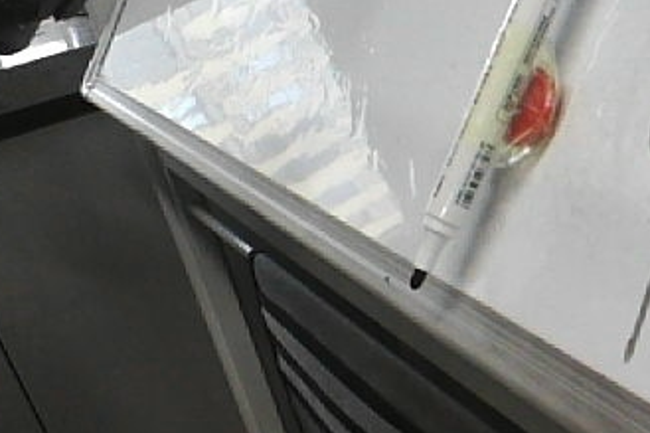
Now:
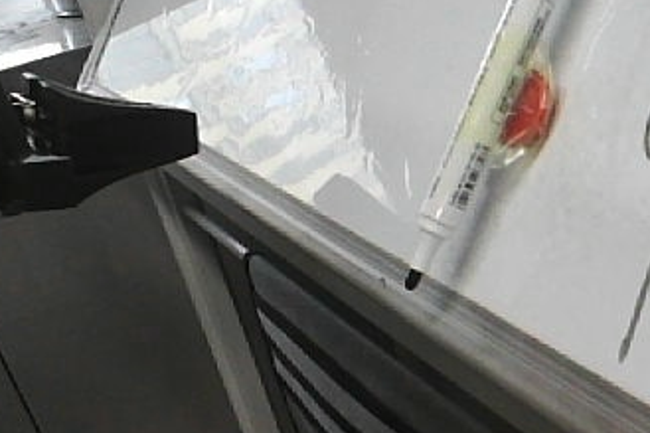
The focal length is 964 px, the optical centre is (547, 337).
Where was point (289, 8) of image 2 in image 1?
[293, 7]
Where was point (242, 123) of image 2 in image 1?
[246, 121]
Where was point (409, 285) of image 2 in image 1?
[414, 284]
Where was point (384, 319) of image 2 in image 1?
[388, 318]
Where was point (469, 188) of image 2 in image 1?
[473, 187]
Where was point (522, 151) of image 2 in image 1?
[527, 150]
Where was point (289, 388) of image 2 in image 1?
[294, 387]
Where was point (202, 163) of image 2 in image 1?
[206, 161]
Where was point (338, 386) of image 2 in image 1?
[342, 385]
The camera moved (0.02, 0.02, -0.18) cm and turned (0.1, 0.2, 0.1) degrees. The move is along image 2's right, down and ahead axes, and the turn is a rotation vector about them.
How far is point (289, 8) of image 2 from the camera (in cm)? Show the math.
Same point in image 1: (293, 7)
Lens distortion: small
Corrected for the turn = (293, 7) rotated by (-0.1, -0.2, -0.1) degrees = (289, 9)
Parallax in y = 9 - 8 = 1 px, too small to triangulate
Depth by eye ≈ 54.0 cm
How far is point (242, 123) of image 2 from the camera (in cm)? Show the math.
Same point in image 1: (246, 121)
Lens distortion: small
Corrected for the turn = (246, 121) rotated by (-0.1, -0.2, -0.1) degrees = (242, 123)
Parallax in x = 242 - 242 = 0 px, too small to triangulate
Depth by eye ≈ 55.2 cm
